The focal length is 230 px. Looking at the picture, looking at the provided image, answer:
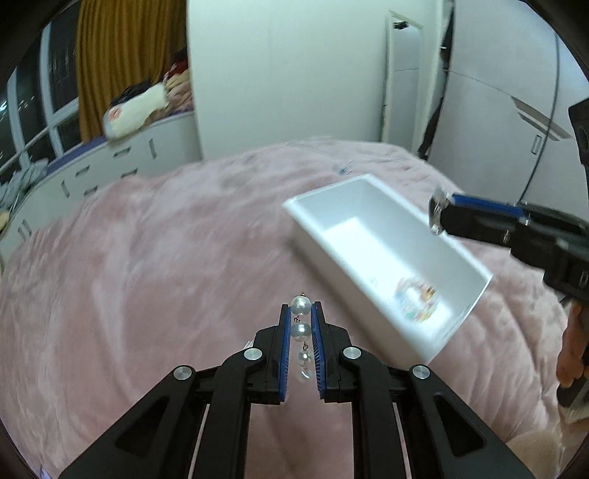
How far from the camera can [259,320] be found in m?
0.298

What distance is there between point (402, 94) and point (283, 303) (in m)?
1.682

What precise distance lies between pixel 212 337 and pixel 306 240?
200mm

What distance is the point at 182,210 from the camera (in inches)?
17.15

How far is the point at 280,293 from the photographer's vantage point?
0.330 metres

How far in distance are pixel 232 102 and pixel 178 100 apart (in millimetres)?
460

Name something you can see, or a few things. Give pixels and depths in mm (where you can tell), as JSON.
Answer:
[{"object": "pearl drop earring", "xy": [301, 334], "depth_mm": 114}, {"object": "beaded bracelet", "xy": [416, 295]}, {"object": "pink plush blanket", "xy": [147, 258], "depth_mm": 342}, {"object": "white box", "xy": [331, 243], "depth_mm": 281}]

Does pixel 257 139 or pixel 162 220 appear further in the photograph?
pixel 257 139

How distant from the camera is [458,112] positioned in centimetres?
113.6

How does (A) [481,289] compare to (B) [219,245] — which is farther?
(B) [219,245]

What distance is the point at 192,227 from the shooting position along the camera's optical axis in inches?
15.92

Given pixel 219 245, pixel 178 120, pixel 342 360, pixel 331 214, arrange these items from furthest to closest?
pixel 178 120
pixel 331 214
pixel 219 245
pixel 342 360

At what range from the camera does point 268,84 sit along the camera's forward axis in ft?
2.991

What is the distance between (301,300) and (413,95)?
185.4 centimetres

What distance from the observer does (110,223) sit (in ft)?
1.192

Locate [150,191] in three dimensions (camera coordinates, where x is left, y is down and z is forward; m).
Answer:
(0.397, -0.169, 0.505)

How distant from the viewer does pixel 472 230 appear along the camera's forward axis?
0.095 meters

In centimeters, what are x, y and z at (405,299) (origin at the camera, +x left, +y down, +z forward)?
(-17.8, 7.4, 33.3)
